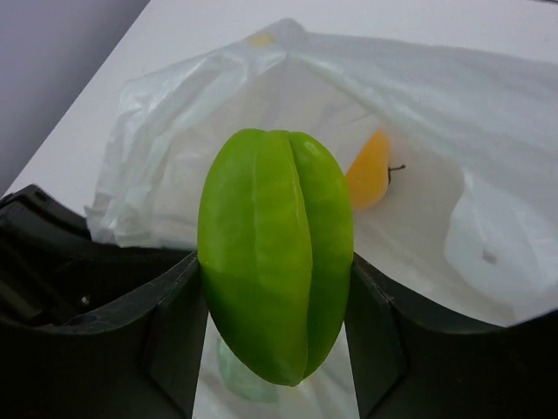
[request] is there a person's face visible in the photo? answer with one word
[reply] no
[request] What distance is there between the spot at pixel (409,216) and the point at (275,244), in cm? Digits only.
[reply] 22.3
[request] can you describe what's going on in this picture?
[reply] a black gripper is holding a shiny green object with lengthwise ridges. behind it is a crinkled, whitish plastic bag on a pale surface, with a small orange item that has a dark stem.
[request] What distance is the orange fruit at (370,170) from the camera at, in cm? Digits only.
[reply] 25.6
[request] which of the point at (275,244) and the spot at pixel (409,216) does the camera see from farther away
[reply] spot at pixel (409,216)
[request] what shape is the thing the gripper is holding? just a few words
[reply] a ridged, elongated oval
